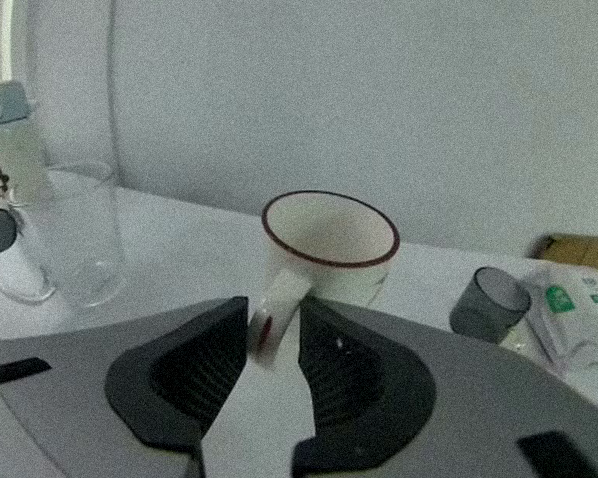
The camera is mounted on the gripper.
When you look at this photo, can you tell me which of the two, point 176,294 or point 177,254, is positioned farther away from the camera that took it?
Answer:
point 177,254
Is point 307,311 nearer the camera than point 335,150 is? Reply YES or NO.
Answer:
YES
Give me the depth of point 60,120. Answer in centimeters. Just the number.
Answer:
33.1
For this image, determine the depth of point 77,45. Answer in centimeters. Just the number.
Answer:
24.0
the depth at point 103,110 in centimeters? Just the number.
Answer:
32.7
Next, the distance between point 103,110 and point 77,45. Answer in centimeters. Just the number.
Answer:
16.6
